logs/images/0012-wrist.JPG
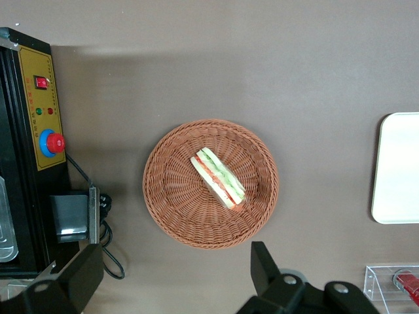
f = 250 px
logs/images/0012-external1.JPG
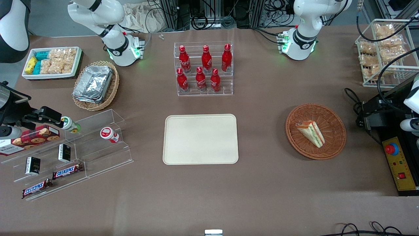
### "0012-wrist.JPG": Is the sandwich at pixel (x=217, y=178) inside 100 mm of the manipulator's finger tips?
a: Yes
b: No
b

